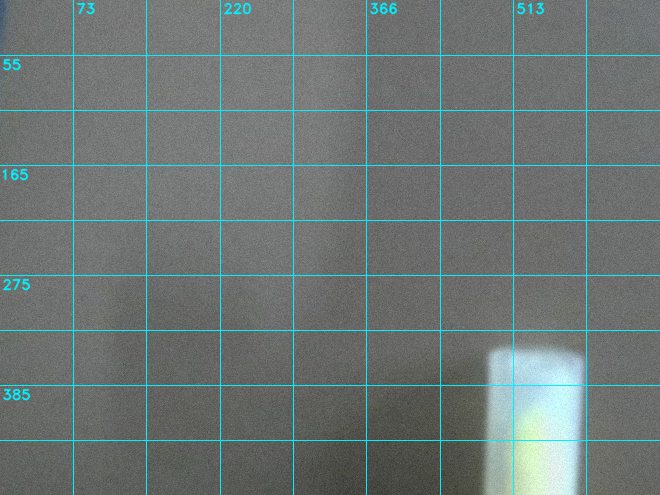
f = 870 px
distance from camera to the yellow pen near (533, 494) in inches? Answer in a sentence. By my estimate, the yellow pen near (533, 494) is 5.5 in from the camera.
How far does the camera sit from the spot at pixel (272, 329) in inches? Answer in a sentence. The spot at pixel (272, 329) lies at roughly 6.0 in from the camera.
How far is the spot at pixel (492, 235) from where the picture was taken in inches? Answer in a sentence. Seen from the camera, the spot at pixel (492, 235) lies at a depth of 5.8 in.
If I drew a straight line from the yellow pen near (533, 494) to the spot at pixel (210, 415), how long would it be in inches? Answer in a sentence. The real-world distance between the yellow pen near (533, 494) and the spot at pixel (210, 415) is approximately 2.2 in.
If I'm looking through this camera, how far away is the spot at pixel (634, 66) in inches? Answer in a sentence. From the viewpoint of this photo, the spot at pixel (634, 66) is 5.5 in away.
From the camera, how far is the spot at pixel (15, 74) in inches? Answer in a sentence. Looking through the camera, the spot at pixel (15, 74) is about 5.9 in away.
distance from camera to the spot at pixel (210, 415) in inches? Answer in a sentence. The distance from the camera to the spot at pixel (210, 415) is 6.2 in.
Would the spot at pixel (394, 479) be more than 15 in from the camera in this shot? no
